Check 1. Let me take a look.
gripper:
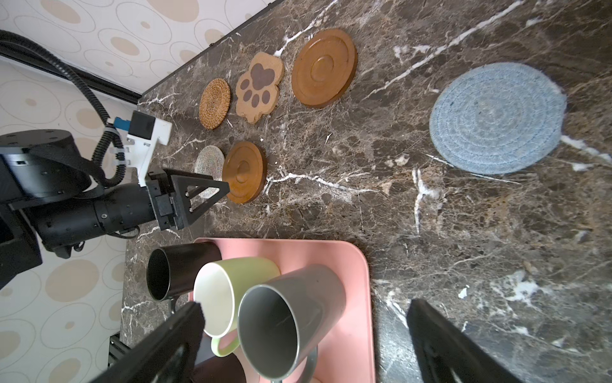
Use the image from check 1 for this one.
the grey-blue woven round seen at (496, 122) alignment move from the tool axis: Right: 19.5 centimetres, up: 4.8 centimetres.
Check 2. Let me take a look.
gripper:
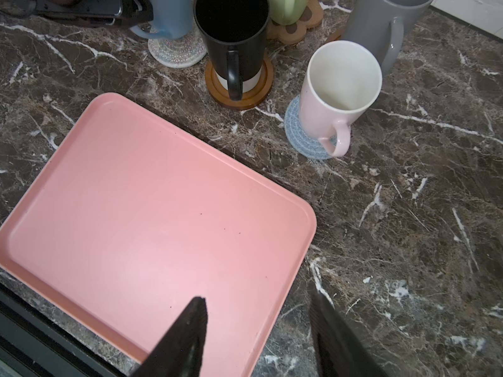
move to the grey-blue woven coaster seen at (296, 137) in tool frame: Right: 6.2 centimetres, up: 0.6 centimetres, forward: 25.9 centimetres.
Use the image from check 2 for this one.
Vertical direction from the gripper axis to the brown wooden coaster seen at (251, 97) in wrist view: Up.
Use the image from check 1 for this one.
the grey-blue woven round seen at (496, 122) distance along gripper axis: 15.8 centimetres.
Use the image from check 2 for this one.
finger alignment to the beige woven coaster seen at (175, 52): Left: 13.2 centimetres, up: 11.7 centimetres.
